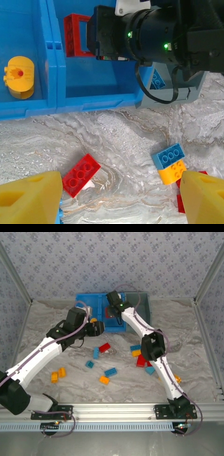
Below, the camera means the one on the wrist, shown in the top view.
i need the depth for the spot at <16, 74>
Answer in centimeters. 28.9
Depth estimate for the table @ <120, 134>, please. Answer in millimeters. 361
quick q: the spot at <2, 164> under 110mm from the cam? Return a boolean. false
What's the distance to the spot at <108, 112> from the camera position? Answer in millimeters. 367
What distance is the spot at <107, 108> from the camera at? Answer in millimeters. 341
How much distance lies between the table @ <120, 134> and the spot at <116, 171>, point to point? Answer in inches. 2.7
